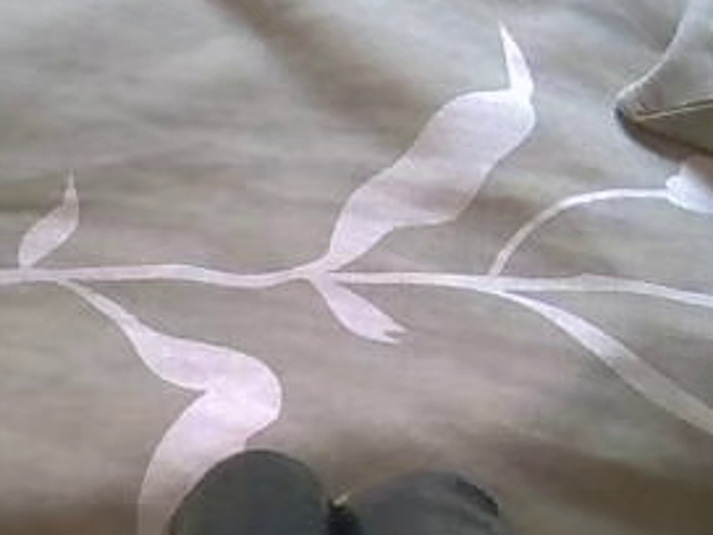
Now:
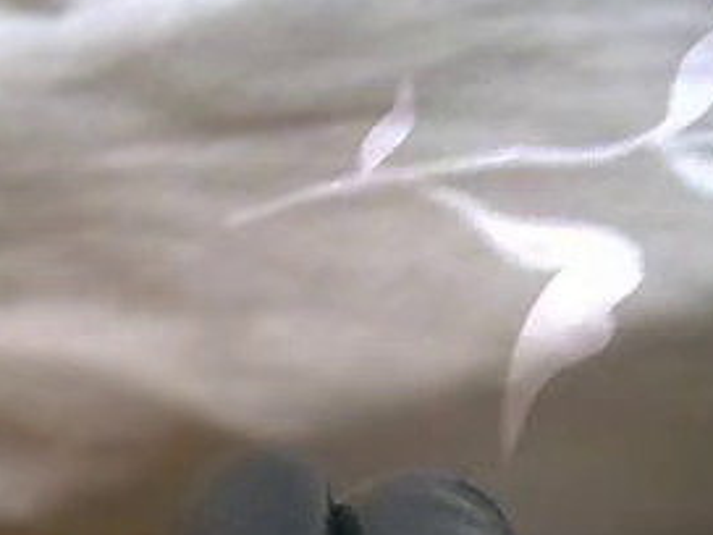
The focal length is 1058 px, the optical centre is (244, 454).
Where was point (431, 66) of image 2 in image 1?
[99, 170]
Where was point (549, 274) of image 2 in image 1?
[191, 396]
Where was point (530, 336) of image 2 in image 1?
[164, 458]
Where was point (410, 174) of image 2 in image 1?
[66, 276]
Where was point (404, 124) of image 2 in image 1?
[67, 225]
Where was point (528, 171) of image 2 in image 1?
[182, 289]
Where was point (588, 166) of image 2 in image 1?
[242, 292]
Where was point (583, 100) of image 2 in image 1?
[245, 226]
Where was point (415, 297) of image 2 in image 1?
[55, 403]
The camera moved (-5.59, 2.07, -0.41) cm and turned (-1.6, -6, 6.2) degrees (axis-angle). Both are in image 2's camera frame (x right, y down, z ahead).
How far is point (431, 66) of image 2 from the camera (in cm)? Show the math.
Match in image 1: (99, 170)
Lens distortion: small
Without the rotation = (99, 170) rotated by (1.6, 6, -6.2) degrees = (179, 153)
Parallax in x = 179 - 431 = -252 px
Pixels from centre = 179 - 244 = -65 px
Depth = (focal length × move right - pixels from centre × move ahead) / parallax = (1058 × (-5.59) - (-65) × (-0.41)) / (-252) = (-5914.22 - 26.65) / (-252) = -5940.87 / (-252) = 23.6 cm
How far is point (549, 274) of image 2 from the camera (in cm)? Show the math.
Match in image 1: (191, 396)
Lens distortion: small
Without the rotation = (191, 396) rotated by (1.6, 6, -6.2) degrees = (294, 366)
Parallax in x = 294 - 549 = -255 px
Pixels from centre = 294 - 244 = 50 px
Depth = (focal length × move right - pixels from centre × move ahead) / parallax = (1058 × (-5.59) - 50 × (-0.41)) / (-255) = (-5914.22 - (-20.5)) / (-255) = -5893.72 / (-255) = 23.1 cm
